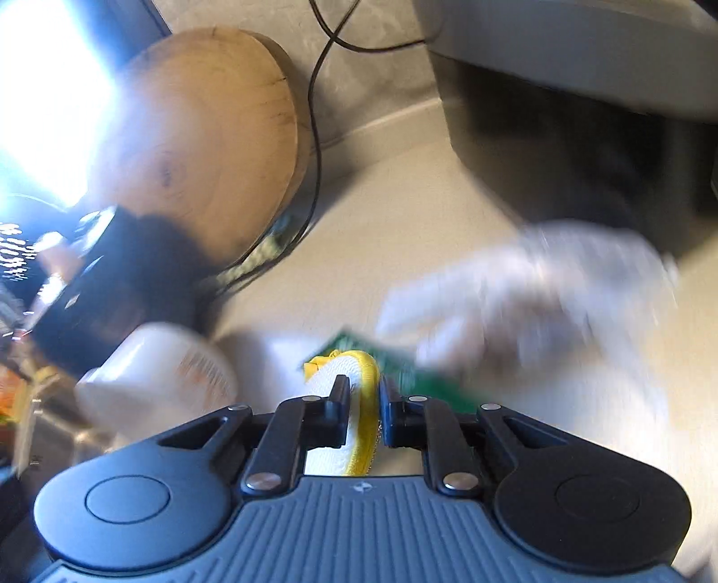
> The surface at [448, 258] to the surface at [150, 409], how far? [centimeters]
28 cm
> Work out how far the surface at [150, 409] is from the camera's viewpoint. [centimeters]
18 cm
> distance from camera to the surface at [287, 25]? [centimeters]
32 cm
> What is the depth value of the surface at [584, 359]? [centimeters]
20 cm
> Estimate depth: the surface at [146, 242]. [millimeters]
306 mm
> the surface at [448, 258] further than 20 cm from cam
Yes
